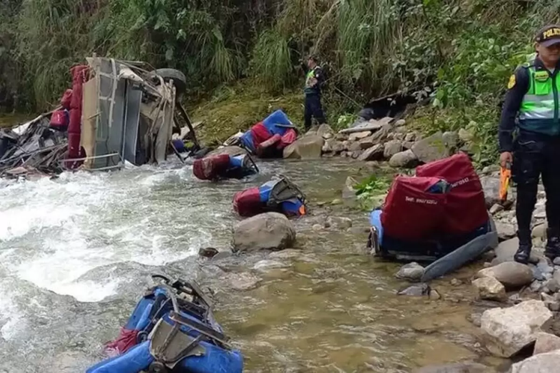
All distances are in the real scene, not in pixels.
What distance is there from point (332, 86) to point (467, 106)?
4.68m

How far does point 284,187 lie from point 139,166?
401cm

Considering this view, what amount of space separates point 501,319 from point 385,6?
8131 mm

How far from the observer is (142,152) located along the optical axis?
9.89 m

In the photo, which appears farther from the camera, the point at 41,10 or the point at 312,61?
the point at 41,10

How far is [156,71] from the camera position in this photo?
10.7 m

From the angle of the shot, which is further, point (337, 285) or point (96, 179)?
point (96, 179)

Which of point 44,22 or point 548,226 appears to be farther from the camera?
point 44,22

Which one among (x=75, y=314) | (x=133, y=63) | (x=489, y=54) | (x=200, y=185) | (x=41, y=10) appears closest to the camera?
(x=75, y=314)

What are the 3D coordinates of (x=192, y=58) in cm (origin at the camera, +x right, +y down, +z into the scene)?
(-189, -274, 1430)

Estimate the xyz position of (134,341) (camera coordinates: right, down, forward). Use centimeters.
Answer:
(-70, 74, 318)

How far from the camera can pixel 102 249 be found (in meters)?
5.56

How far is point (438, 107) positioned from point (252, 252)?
4.29m

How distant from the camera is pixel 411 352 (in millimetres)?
3291

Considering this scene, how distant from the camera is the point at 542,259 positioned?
4121 mm

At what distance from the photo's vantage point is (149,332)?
308 centimetres

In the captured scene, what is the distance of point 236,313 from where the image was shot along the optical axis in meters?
4.01

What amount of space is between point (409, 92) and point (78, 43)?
377 inches

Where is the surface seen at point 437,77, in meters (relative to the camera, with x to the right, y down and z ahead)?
(2.13, -1.48, 9.03)

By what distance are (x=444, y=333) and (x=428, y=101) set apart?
6.87 m

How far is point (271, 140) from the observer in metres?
10.2

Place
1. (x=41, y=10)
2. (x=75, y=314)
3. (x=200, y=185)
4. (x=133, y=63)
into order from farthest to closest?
(x=41, y=10), (x=133, y=63), (x=200, y=185), (x=75, y=314)

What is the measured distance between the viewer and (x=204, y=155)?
34.4ft
